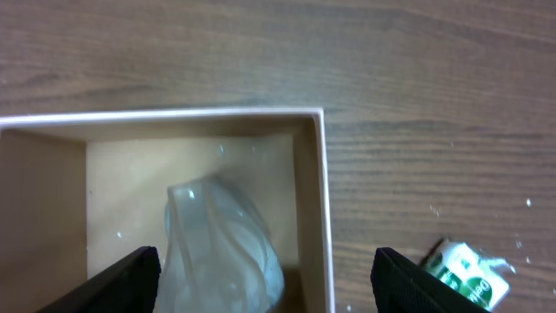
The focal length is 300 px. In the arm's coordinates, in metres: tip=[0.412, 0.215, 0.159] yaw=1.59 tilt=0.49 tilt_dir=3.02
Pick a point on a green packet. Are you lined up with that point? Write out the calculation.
Green packet: pixel (457, 266)
Going straight down, the gripper lands at: (247, 207)
Gap right in the image ≈ 0.169 m
Gap up in the image ≈ -0.045 m
Image right, in the arm's axes = (cos(yaw), sin(yaw)) = (cos(1.59), sin(1.59)) = (-0.019, 1.000)
Image up, in the arm's axes = (-sin(yaw), cos(yaw)) = (-1.000, -0.019)
Move = gap right × image right + gap up × image up = 0.169 × (-0.019, 1.000) + (-0.045) × (-1.000, -0.019) = (0.042, 0.170) m
Goal = tip + move = (0.412, 0.215) + (0.042, 0.170) = (0.454, 0.385) m
Length of the move = √(0.042² + 0.170²) = 0.175 m
Lined up (within 0.02 m)? 0.175 ≥ 0.02, so no
